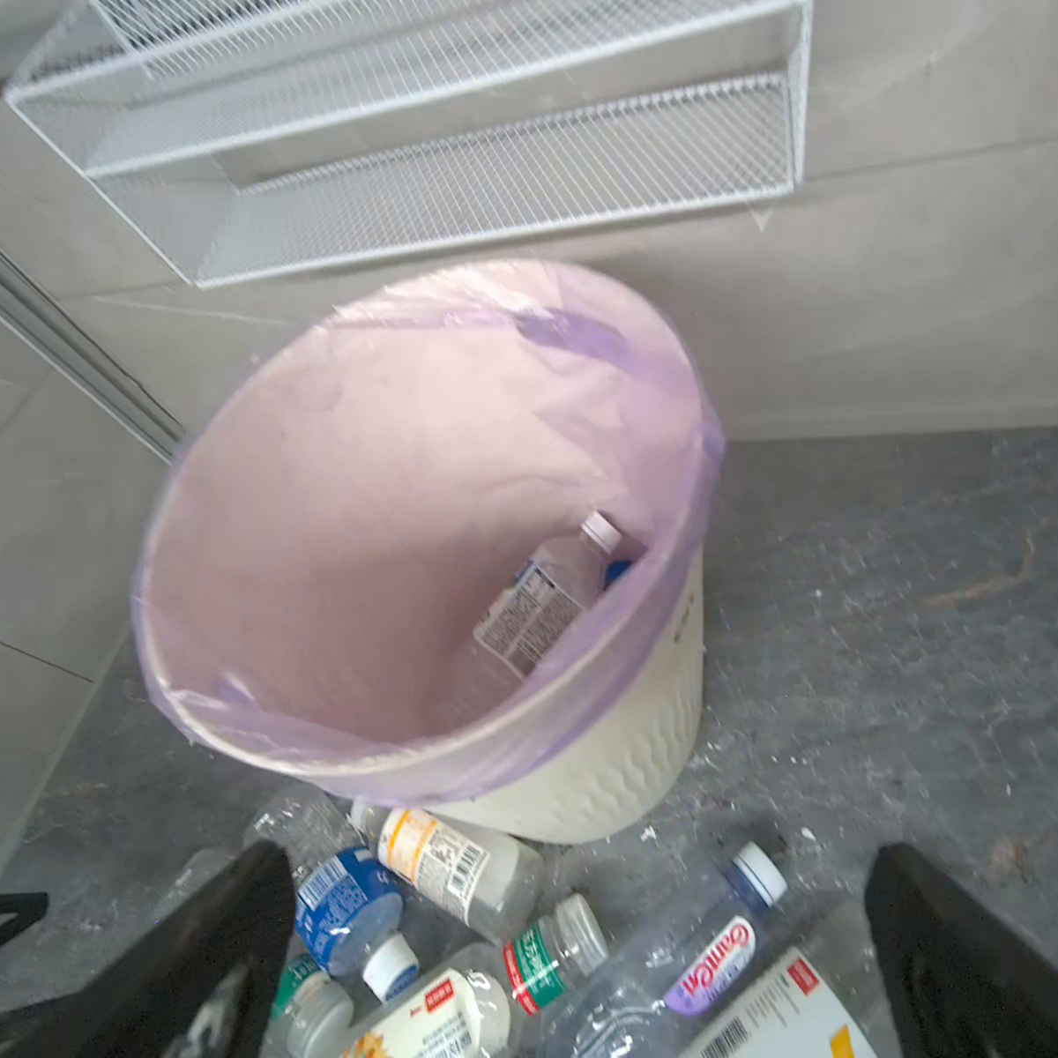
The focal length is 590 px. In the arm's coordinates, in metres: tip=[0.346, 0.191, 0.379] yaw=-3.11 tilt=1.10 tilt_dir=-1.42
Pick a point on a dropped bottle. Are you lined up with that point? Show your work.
Dropped bottle: pixel (552, 596)
Going straight down, the gripper lands at: (699, 946)
Error right in the picture ≈ -0.083 m
Error up in the picture ≈ 0.207 m
Picture right, in the arm's axes = (cos(yaw), sin(yaw)) = (cos(-3.11), sin(-3.11)) = (-1.000, -0.032)
Picture up, in the arm's axes = (-sin(yaw), cos(yaw)) = (0.032, -1.000)
Move = error right × picture right + error up × picture up = -0.083 × (-1.000, -0.032) + 0.207 × (0.032, -1.000) = (0.090, -0.204) m
Target = tip + move = (0.346, 0.191) + (0.090, -0.204) = (0.436, -0.013) m
Distance to move = √(0.090² + (-0.204)²) = 0.223 m
Lined up (within 0.02 m)? 0.223 ≥ 0.02, so no
